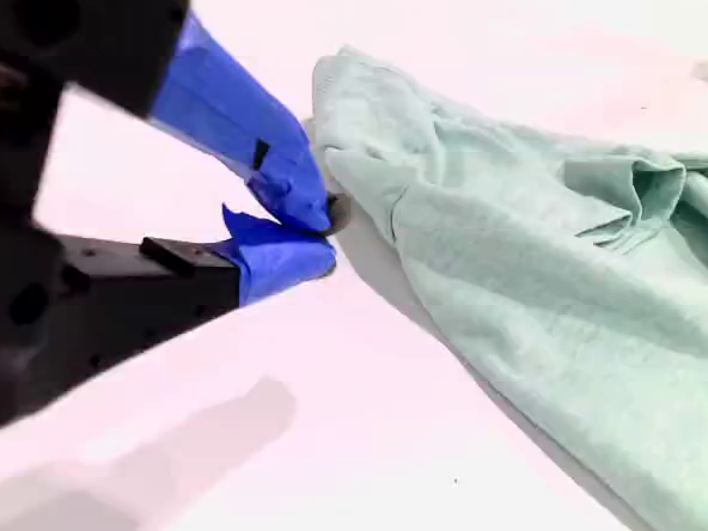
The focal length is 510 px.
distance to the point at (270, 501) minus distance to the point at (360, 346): -1.3 in
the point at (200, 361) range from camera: 6.1 in
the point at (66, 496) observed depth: 4.9 in
